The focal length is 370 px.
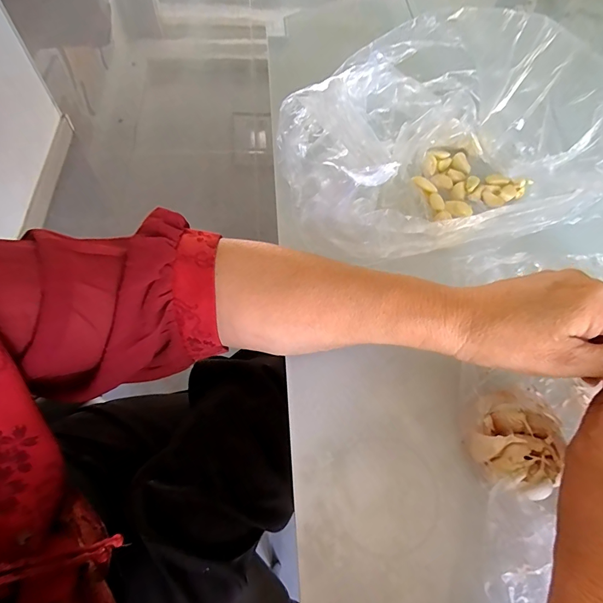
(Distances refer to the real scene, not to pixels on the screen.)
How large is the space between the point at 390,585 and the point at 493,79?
0.37 m

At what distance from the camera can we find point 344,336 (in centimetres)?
24.5

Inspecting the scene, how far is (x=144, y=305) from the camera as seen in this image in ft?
0.81

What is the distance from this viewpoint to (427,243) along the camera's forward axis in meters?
0.29

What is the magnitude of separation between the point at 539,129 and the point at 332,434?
1.047 feet

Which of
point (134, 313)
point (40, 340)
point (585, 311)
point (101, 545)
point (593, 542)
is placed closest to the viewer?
point (593, 542)

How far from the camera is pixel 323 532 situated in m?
0.22

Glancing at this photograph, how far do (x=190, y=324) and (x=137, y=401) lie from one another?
29.4 cm

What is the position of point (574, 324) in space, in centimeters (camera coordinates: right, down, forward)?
(14.1, 1.2, 19.2)

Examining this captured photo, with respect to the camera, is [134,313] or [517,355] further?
[134,313]

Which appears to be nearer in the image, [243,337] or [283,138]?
[243,337]

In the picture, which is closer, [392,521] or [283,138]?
[392,521]

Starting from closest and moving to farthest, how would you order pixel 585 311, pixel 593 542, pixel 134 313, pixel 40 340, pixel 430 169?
pixel 593 542 → pixel 585 311 → pixel 40 340 → pixel 134 313 → pixel 430 169

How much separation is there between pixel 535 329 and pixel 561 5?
2.086 feet

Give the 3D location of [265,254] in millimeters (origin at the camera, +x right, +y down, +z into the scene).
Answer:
(-25, -32, 264)

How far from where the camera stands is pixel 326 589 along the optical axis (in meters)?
0.21

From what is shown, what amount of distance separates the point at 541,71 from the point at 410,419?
10.41 inches

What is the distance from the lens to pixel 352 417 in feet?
0.86

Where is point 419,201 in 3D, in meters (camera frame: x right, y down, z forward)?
(0.107, -0.090, 0.343)

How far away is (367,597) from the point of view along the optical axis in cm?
20.9

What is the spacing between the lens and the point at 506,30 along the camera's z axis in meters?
0.30

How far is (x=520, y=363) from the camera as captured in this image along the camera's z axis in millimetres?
202

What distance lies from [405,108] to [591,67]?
15.5 cm
